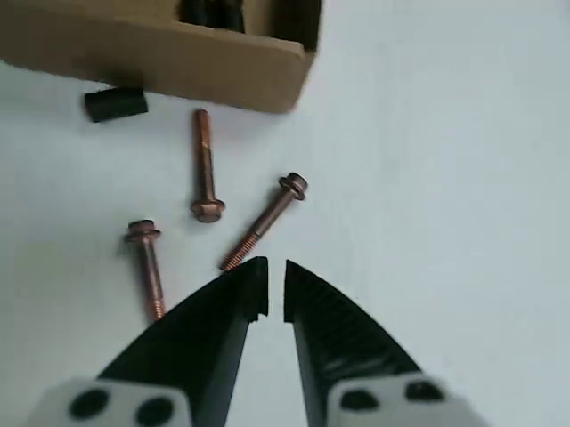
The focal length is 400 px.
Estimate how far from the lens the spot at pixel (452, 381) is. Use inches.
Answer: 9.2 inches
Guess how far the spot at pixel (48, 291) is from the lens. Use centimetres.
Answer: 22.0 centimetres
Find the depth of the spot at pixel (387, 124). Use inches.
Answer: 10.9 inches
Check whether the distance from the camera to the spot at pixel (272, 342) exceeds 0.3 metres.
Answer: no
